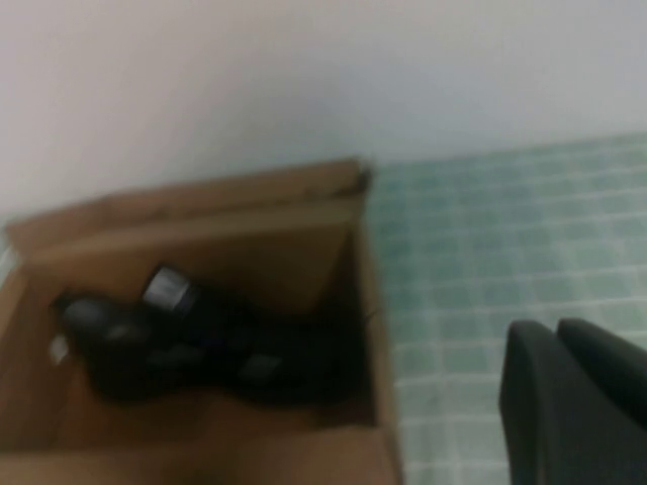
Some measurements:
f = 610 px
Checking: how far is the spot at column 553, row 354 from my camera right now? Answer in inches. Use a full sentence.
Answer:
Relative to the camera, the spot at column 553, row 354 sits at a depth of 3.7 in.
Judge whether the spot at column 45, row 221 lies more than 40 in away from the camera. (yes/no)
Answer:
no
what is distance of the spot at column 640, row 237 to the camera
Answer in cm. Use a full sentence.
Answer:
The range from the camera to the spot at column 640, row 237 is 62.5 cm.
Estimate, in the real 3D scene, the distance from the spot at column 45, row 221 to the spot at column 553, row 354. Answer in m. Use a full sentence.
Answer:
From the spot at column 45, row 221 to the spot at column 553, row 354 it is 0.547 m.
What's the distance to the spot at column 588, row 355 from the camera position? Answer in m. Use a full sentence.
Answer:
Measured from the camera, the spot at column 588, row 355 is 0.095 m away.
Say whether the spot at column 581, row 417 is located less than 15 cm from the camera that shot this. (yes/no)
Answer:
yes
